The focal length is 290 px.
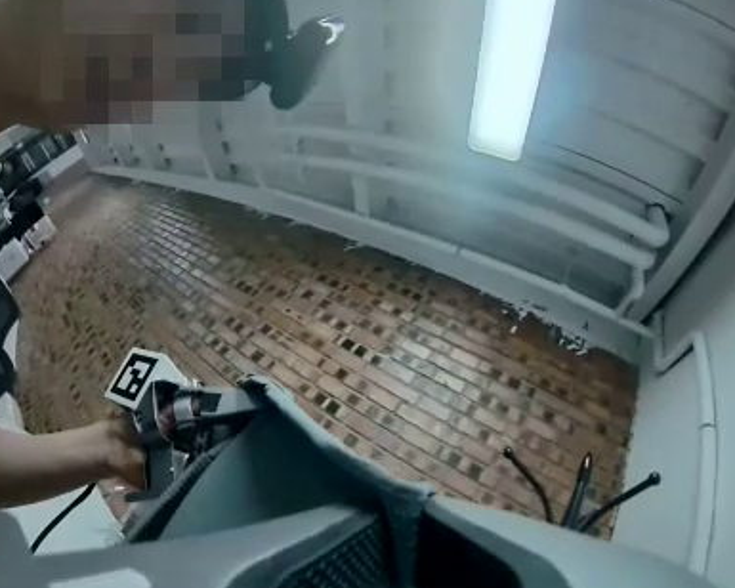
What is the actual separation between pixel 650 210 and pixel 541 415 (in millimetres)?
1012

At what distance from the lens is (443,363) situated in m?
1.01

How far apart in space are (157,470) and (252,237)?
1.69 meters

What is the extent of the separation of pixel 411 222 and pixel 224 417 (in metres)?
1.78

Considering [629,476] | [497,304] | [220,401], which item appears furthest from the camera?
[497,304]

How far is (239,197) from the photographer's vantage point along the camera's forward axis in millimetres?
2156

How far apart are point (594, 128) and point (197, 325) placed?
193.3cm

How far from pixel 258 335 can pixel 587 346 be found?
140.5 centimetres

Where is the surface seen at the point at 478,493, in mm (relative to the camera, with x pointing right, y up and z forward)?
(316, -578, 671)

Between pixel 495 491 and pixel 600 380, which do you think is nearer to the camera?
pixel 495 491

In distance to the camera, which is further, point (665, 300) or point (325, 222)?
point (325, 222)

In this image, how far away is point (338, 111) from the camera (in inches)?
65.10

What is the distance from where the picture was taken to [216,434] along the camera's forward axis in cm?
23.9

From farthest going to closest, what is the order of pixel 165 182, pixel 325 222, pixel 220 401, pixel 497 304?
pixel 165 182, pixel 325 222, pixel 497 304, pixel 220 401

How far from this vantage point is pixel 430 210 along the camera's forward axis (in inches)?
68.07

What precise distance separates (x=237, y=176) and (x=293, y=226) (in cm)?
139.8

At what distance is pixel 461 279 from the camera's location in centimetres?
132.7

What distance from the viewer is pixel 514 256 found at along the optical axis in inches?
60.32

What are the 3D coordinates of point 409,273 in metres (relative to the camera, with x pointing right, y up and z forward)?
(0.198, 0.098, 1.382)

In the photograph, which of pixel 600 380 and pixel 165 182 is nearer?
pixel 600 380

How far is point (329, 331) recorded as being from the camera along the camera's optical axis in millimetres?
1178

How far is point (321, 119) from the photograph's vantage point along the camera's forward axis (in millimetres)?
1754

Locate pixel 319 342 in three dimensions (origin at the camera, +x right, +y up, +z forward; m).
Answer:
(-0.192, -0.189, 1.139)
